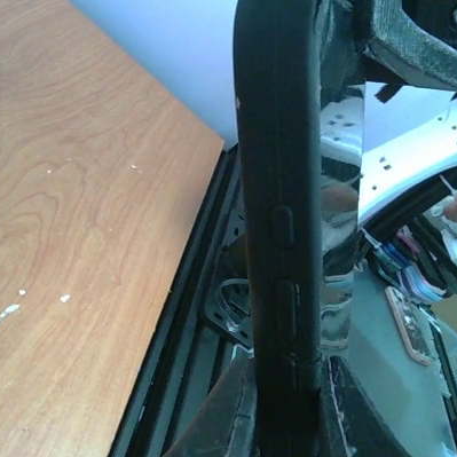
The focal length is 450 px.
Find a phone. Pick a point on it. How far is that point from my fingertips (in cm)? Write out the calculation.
Where the fingertips would meet: pixel (286, 385), depth ≈ 9.5 cm
Phone: pixel (404, 312), depth ≈ 84.5 cm
Ahead = object depth - fingertip depth = 84.5 - 9.5 = 75.0 cm
Right of the fingertips ≈ 23.4 cm
Down from the fingertips ≈ 13.6 cm
Straight-line distance = √(ahead² + right² + down²) = √(75.0² + 23.4² + 13.6²) = 79.7 cm
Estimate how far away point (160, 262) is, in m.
0.451
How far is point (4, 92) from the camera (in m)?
0.425
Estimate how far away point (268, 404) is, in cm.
7.9
